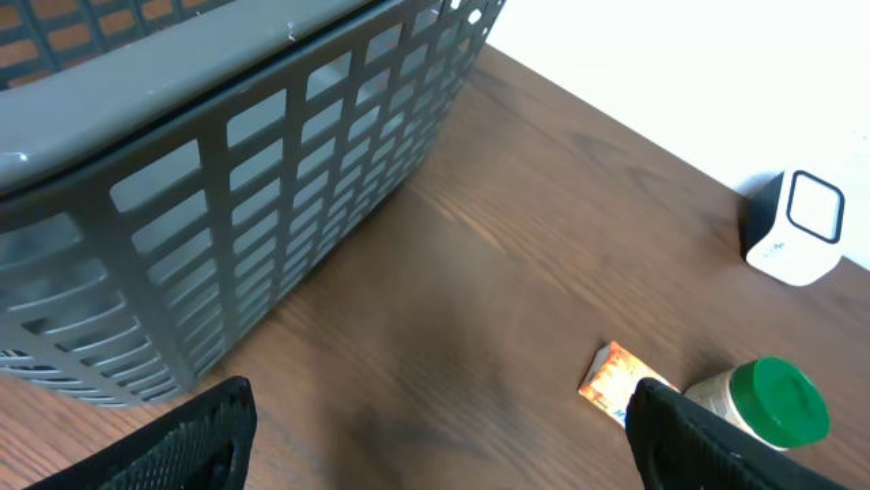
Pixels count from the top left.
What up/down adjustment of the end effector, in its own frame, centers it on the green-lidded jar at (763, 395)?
You'd move 17.4 cm down.

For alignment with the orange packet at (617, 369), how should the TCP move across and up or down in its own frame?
Move 14.9 cm to the right and 18.2 cm down.

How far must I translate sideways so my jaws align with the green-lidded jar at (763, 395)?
24.4 cm to the right, more or less.

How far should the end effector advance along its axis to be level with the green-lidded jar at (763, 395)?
Still 17.6 cm.

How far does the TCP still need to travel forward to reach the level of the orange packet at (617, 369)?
About 21.4 cm, forward only.

